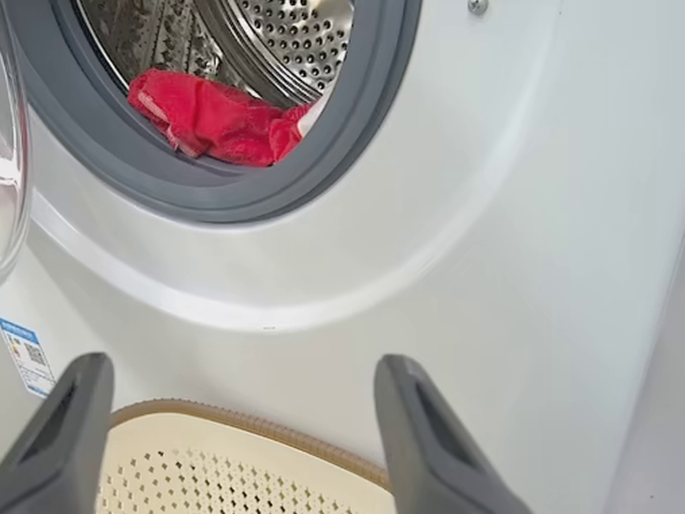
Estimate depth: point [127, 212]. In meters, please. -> The camera sees point [127, 212] at a depth of 0.500 m.
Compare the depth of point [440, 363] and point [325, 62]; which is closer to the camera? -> Measured from the camera, the closer of point [440, 363] and point [325, 62] is point [440, 363].
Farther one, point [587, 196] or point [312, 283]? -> Measured from the camera, the farther of point [587, 196] and point [312, 283] is point [312, 283].
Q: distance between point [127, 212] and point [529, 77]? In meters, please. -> Measured point to point, point [127, 212] and point [529, 77] are 0.307 m apart.
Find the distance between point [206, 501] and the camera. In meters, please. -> By my estimate, point [206, 501] is 0.565 m from the camera.
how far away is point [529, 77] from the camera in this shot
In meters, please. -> From the lens, point [529, 77] is about 0.325 m away.
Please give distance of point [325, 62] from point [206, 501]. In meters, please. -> As the crow flies, point [325, 62] to point [206, 501] is 0.488 m.
